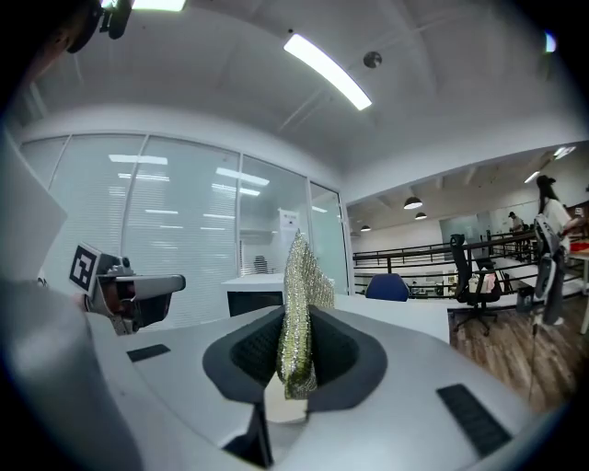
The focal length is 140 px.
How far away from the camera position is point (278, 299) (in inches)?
21.98

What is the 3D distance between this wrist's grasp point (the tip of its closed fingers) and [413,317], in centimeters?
77.9

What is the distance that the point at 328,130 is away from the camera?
2.186 m

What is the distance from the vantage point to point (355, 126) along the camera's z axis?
2072mm

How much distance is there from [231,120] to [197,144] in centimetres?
63.0

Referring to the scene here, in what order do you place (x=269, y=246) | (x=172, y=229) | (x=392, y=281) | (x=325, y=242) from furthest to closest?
(x=325, y=242)
(x=269, y=246)
(x=392, y=281)
(x=172, y=229)

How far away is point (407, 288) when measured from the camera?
1.106 m

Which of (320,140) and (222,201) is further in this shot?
(320,140)

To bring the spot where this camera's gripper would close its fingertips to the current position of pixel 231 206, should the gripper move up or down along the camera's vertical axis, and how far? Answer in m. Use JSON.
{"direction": "up", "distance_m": 0.346}

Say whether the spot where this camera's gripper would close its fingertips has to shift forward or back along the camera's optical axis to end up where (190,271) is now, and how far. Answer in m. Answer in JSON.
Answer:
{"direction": "forward", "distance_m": 0.888}

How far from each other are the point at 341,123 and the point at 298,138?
823 millimetres

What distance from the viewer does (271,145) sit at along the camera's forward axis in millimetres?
1762

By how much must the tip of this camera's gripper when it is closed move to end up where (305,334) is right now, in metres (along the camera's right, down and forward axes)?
(0.012, 0.017, -0.021)

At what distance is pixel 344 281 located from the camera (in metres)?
2.456

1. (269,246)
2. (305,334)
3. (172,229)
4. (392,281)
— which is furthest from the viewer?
(269,246)

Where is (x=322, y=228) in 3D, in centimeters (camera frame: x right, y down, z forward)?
(41.0, -11.0, 226.9)

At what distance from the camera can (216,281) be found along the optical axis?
1.125m

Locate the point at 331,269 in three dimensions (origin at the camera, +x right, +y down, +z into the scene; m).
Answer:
(0.573, 0.570, 2.273)

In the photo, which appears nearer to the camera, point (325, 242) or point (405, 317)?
point (405, 317)

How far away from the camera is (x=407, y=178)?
1.905 meters

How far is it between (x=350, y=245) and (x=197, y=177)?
2563 mm

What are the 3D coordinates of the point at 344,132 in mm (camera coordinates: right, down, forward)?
(900, -1983, 2242)

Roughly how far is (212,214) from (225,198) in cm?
22.0

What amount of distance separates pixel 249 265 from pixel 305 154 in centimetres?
200.3

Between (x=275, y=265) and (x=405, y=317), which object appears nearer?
(x=405, y=317)

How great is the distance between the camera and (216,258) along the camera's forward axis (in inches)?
45.88

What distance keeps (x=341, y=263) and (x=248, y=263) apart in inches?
68.07
